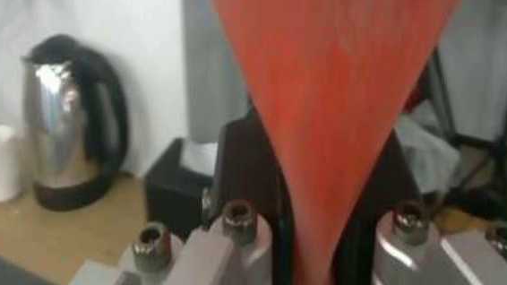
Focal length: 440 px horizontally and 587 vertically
width of the kettle at 78,132 in scene (cm)	18
